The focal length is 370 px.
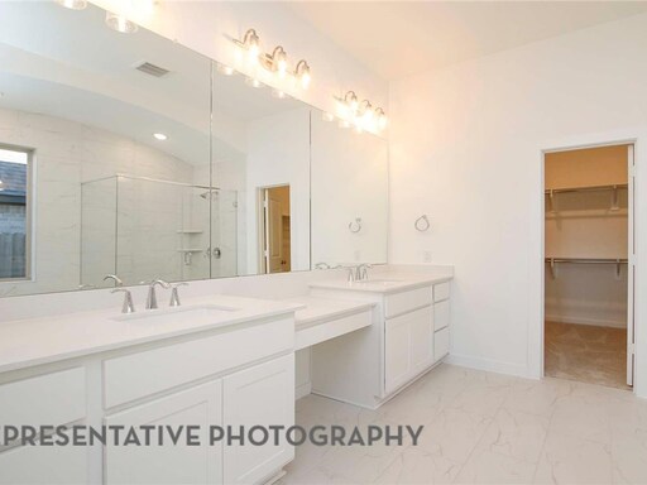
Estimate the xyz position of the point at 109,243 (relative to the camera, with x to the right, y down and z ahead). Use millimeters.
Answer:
(-955, 3, 1761)

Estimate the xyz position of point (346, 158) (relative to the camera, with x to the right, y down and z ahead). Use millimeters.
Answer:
(211, -721, 3187)

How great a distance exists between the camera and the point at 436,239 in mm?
3389

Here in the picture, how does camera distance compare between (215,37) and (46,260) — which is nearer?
(46,260)

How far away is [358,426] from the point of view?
2.23m

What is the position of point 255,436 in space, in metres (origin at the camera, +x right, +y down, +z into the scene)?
(-0.27, 0.81, 1.57)

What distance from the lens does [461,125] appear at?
3.24 meters

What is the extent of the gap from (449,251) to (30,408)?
300 centimetres

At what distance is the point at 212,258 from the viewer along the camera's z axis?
2151 millimetres

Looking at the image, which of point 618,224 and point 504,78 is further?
point 618,224

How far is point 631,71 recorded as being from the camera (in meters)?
2.49

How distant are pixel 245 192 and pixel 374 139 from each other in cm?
162

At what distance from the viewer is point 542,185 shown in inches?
113

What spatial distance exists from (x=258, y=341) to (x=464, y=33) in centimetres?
272

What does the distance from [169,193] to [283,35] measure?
1396mm

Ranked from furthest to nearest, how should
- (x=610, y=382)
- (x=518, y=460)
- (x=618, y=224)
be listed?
(x=618, y=224), (x=610, y=382), (x=518, y=460)

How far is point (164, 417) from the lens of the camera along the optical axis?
129cm

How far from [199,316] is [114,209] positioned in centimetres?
63

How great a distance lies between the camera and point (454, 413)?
7.63ft

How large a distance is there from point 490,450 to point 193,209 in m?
2.05

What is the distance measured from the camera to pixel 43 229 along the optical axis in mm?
1557

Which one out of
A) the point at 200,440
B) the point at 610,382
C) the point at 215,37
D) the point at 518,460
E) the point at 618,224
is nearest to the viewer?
the point at 200,440

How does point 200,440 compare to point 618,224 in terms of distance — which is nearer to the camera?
point 200,440
